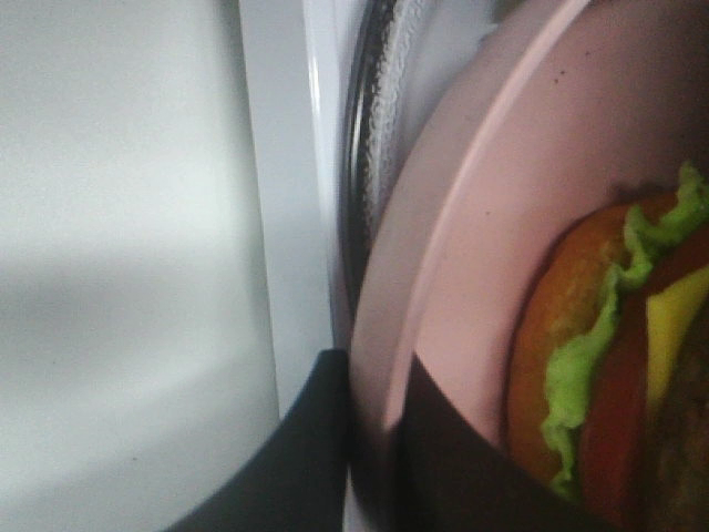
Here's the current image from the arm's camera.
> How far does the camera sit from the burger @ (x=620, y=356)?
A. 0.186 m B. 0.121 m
B
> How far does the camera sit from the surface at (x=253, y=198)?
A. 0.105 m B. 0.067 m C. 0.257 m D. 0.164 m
D
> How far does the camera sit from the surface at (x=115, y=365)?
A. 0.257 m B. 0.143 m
B
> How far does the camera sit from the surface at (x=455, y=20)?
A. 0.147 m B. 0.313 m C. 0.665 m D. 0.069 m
A
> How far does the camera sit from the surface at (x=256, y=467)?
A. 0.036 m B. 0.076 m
B
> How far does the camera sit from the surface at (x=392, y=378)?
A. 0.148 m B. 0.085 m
B
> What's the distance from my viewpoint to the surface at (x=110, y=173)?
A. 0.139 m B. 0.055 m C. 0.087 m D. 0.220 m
A
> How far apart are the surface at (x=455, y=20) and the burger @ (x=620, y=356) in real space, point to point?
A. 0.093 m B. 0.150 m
A
